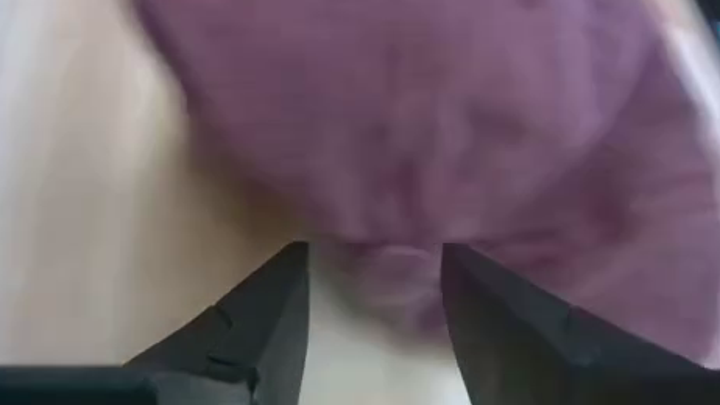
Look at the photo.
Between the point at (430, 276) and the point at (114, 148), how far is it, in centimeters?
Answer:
8.2 cm.
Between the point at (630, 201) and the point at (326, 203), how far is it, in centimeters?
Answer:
9.4 cm.
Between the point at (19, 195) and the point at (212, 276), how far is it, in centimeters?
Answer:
4.5 cm.
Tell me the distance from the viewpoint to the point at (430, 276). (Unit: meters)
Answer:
0.120 m.
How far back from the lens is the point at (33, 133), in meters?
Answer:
0.110 m.
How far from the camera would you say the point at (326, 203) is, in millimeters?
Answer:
107 mm.
